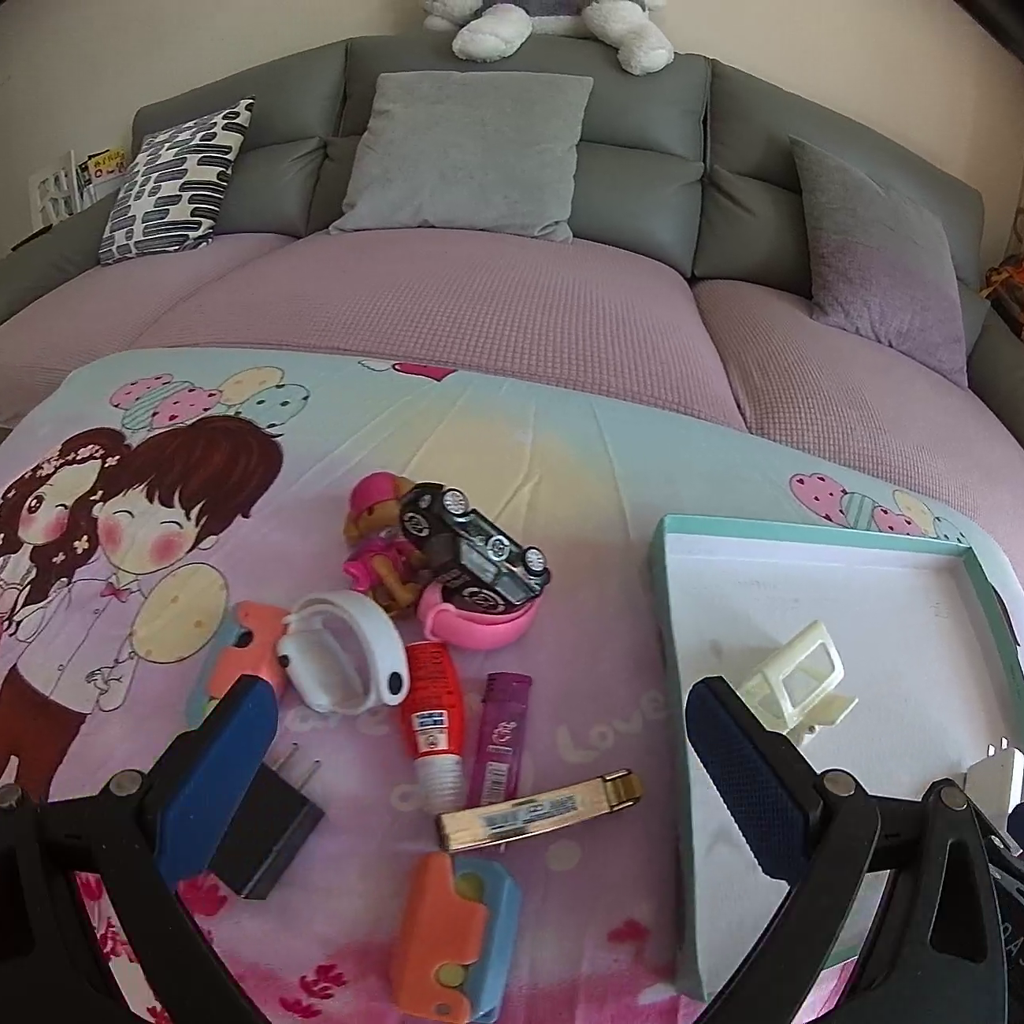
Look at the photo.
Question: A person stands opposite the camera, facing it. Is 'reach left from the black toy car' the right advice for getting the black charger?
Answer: no

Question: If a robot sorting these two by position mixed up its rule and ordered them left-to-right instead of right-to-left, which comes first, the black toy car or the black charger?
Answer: the black charger

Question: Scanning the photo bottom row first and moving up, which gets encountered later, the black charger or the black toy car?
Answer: the black toy car

